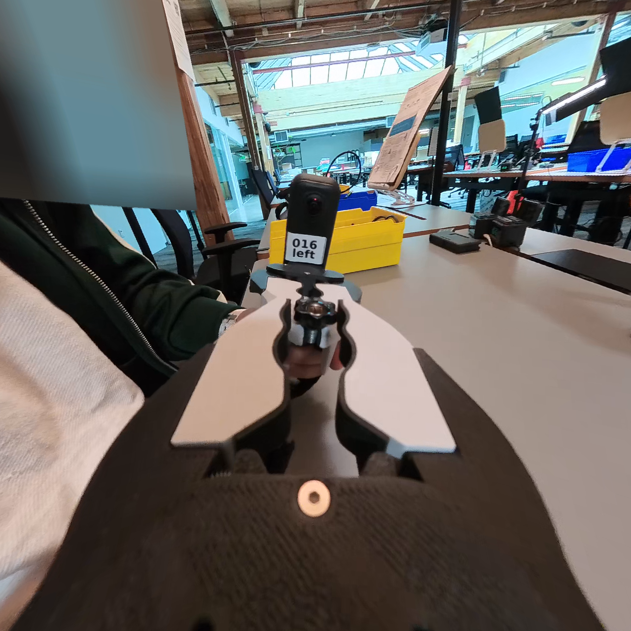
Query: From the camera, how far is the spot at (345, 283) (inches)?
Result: 9.3in
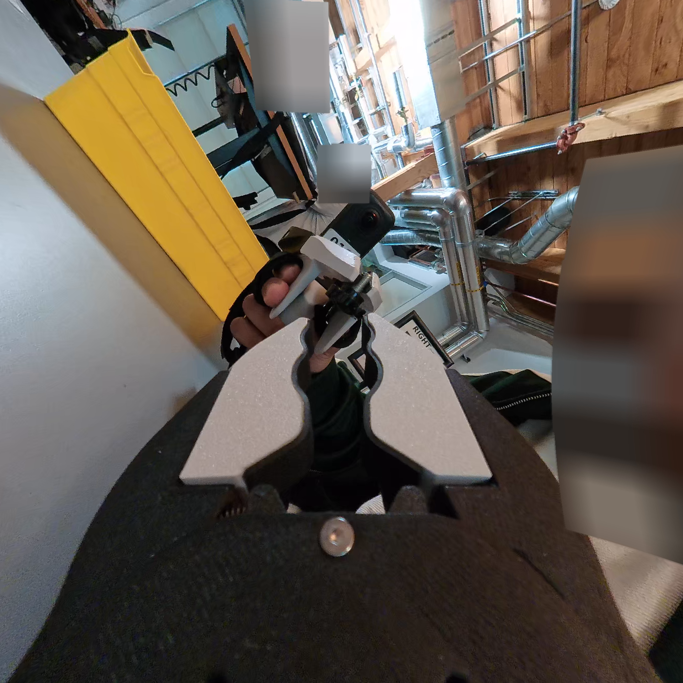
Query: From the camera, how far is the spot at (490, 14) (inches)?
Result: 92.2in
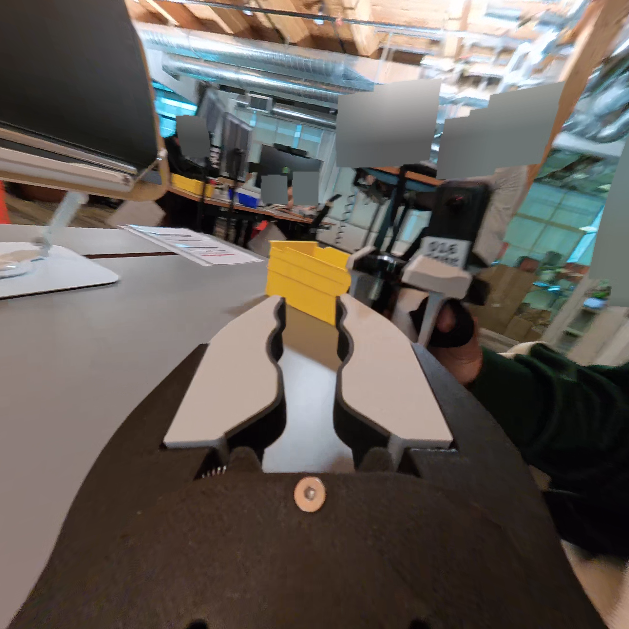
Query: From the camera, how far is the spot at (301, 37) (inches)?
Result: 166.8in
